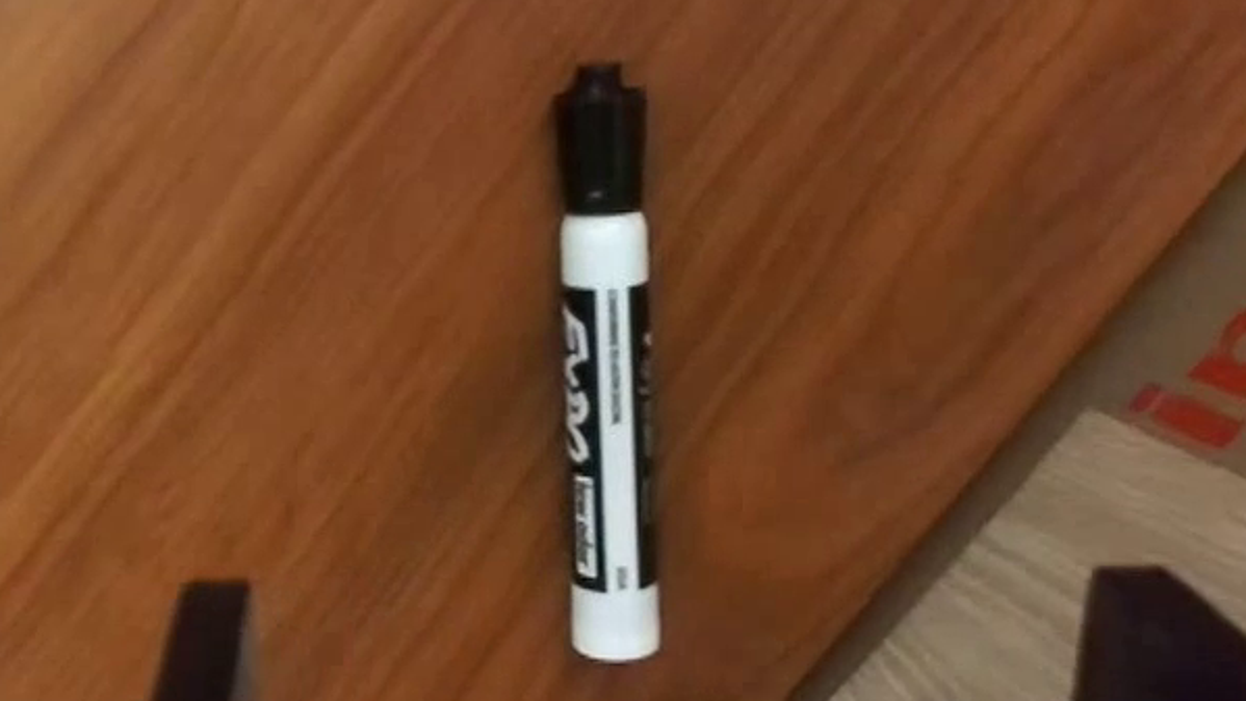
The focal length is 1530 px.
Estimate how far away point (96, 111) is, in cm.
28.4
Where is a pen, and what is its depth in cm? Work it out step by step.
Position in the image: (614, 387)
Opposite edges: (599, 63), (615, 664)
Size in pixels = sqrt((615 - 599)^2 + (664 - 63)^2) = 601 px
Actual size: about 11.9 cm
Depth = focal length * actual size / size in pixels = 1530 * 11.9 / 601 = 30.3 cm
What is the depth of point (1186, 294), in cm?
31.1
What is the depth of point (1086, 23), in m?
0.30
